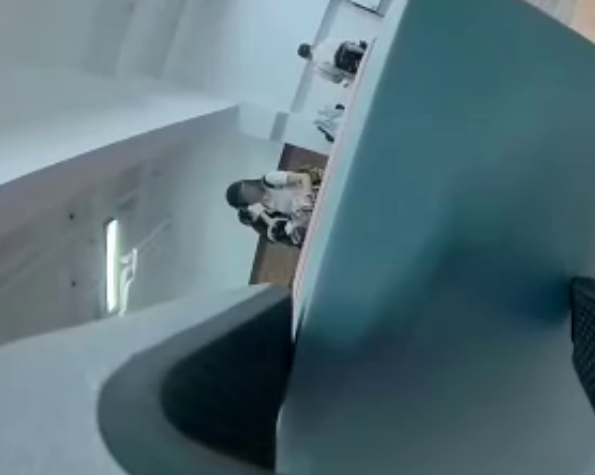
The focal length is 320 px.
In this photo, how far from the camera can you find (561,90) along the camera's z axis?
60 mm

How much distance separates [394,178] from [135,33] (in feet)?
13.491

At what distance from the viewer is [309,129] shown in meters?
4.285

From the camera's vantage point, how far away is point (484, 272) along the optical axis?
0.075 meters

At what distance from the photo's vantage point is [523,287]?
0.251ft

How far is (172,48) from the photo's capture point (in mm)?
3929

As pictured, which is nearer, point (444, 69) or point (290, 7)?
point (444, 69)

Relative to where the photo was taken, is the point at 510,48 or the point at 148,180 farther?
the point at 148,180

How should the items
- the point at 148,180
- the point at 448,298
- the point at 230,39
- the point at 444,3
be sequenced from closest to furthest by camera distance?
1. the point at 444,3
2. the point at 448,298
3. the point at 230,39
4. the point at 148,180

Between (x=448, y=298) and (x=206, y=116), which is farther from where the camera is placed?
(x=206, y=116)

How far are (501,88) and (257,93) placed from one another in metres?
4.482

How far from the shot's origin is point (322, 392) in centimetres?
8.6

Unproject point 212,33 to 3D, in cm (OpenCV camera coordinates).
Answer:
(-126.8, -247.8, 381.3)

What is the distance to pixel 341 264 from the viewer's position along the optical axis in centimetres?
7.5

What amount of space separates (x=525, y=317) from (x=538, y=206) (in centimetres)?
3.3

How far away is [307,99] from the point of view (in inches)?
162.09

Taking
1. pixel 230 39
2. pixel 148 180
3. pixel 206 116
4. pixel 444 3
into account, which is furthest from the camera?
pixel 148 180

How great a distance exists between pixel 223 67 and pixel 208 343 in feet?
15.082

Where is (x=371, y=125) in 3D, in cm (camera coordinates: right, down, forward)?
(1.5, -2.4, 6.6)

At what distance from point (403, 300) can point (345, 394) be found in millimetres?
30

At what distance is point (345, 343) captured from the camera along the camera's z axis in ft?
0.265

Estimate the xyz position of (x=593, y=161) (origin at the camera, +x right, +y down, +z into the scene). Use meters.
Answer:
(0.083, -0.016, 0.065)

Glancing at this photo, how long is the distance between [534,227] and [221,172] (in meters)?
4.880
